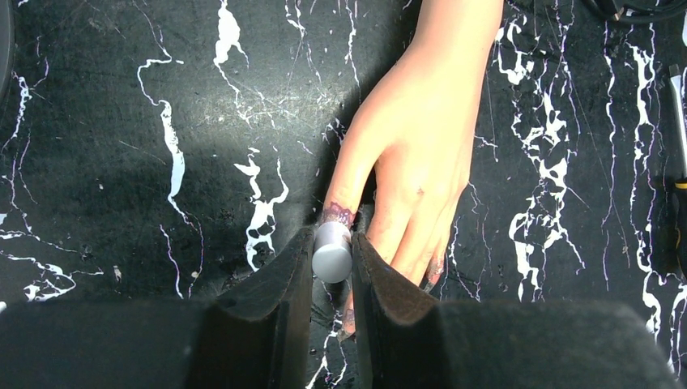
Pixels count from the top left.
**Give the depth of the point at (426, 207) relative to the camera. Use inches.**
7.4

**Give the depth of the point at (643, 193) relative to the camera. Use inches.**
11.7

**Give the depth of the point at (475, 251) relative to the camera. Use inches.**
9.8

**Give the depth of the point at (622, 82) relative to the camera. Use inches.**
10.8

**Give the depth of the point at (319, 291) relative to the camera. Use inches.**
8.5

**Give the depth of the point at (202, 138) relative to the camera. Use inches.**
7.2

